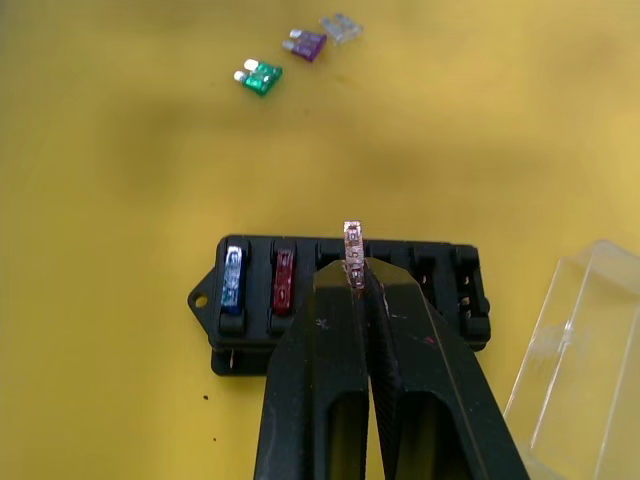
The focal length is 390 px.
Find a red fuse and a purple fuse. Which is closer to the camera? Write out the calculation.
Red fuse: at (282, 279), depth ≈ 13.0 cm
Purple fuse: at (307, 42), depth ≈ 19.7 cm
Comparison: 13.0 < 19.7
Answer: red fuse
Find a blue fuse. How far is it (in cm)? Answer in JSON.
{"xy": [232, 275], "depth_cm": 12.7}
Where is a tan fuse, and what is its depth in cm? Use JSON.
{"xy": [350, 241], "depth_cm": 10.2}
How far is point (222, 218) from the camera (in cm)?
15.8
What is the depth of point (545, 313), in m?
0.157
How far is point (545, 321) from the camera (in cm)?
15.6
